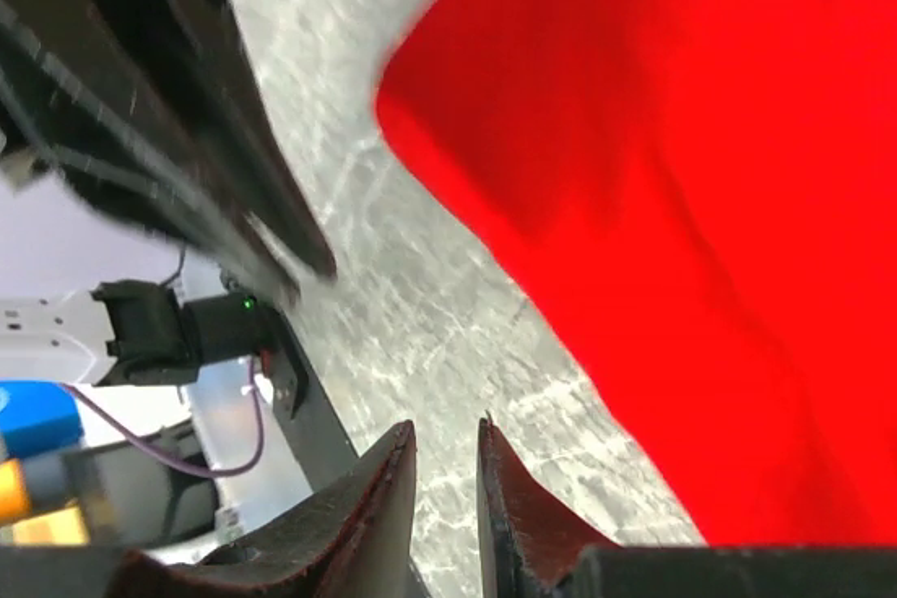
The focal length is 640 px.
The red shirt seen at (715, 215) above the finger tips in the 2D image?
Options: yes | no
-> yes
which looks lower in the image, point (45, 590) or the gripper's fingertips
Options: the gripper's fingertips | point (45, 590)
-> point (45, 590)
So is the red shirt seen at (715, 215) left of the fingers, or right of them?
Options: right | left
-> right
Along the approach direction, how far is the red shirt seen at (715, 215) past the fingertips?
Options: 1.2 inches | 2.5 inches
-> 2.5 inches
